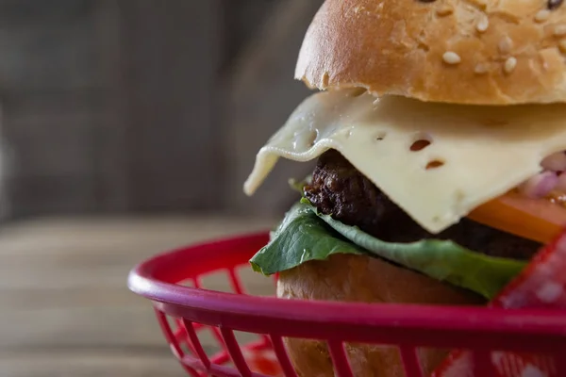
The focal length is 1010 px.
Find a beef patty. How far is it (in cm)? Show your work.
Position in the image: (391, 218)
Opposite edges: (306, 186), (530, 257)
Size in the image = √((530 − 306)² + (257 − 186)²) = 235 px
True size ≈ 7.7 cm
Distance = focal length × true size / size in the image = 1010 × 7.7 / 235 = 33.1 cm
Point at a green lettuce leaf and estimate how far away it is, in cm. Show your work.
Position in the image: (412, 255)
Opposite edges: (273, 235), (518, 272)
Size in the image = √((518 − 273)² + (272 − 235)²) = 248 px
True size ≈ 7.7 cm
Distance = focal length × true size / size in the image = 1010 × 7.7 / 248 = 31.4 cm
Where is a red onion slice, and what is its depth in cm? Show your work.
Position in the image: (540, 185)
Opposite edges: (521, 192), (561, 174)
Size in the image = √((561 − 521)² + (192 − 174)²) = 44 px
True size ≈ 1.4 cm
Distance = focal length × true size / size in the image = 1010 × 1.4 / 44 = 32.1 cm
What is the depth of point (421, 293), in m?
0.315
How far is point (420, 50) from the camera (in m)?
0.318
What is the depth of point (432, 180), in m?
0.303
